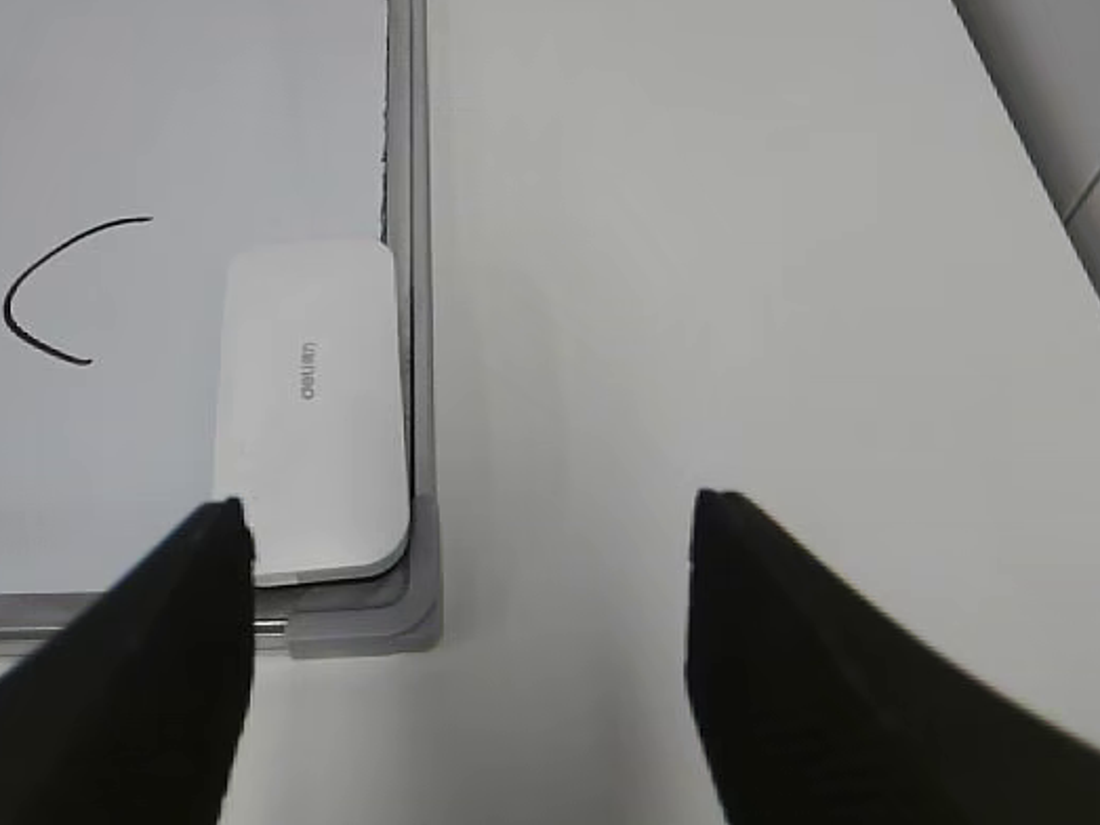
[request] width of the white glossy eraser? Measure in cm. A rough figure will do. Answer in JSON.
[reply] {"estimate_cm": 6}
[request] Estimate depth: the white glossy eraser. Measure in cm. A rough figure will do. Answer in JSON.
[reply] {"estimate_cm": 34}
